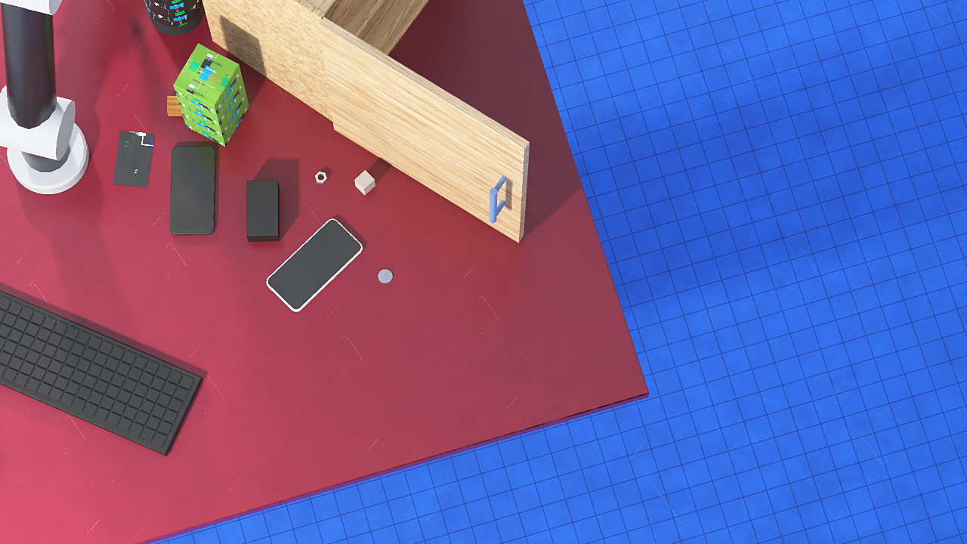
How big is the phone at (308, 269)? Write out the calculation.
Physical span ≈ 14.4 cm
Edge pixels: (280, 297), (348, 232)
Span in the image = √((348 − 280)² + (297 − 232)²) = 94 px
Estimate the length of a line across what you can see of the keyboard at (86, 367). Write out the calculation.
Physical span ≈ 12.8 cm
Edge pixels: (67, 412), (101, 334)
Span in the image = √((101 − 67)² + (412 − 334)²) = 85 px
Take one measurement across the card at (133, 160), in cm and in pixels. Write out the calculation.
Physical span ≈ 8.3 cm
Edge pixels: (130, 185), (137, 132)
Span in the image = √((137 − 130)² + (185 − 132)²) = 53 px
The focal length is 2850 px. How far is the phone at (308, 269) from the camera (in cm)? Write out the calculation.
Distance = focal length × physical span ÷ span in the image = 2850 × 14.4 ÷ 94 = 436.6 cm
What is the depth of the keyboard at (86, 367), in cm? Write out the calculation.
Distance = focal length × physical span ÷ span in the image = 2850 × 12.8 ÷ 85 = 429.2 cm
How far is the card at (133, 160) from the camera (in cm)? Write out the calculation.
Distance = focal length × physical span ÷ span in the image = 2850 × 8.3 ÷ 53 = 446.3 cm
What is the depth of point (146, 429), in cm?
425.7
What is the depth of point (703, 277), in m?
5.178
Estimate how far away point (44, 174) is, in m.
4.340
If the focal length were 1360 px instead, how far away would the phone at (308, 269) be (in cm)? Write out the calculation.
Distance = focal length × physical span ÷ span in the image = 1360 × 14.4 ÷ 94 = 208.3 cm
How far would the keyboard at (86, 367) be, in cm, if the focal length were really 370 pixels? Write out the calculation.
Distance = focal length × physical span ÷ span in the image = 370 × 12.8 ÷ 85 = 55.7 cm
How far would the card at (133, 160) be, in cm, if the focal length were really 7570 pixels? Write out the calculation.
Distance = focal length × physical span ÷ span in the image = 7570 × 8.3 ÷ 53 = 1185.5 cm
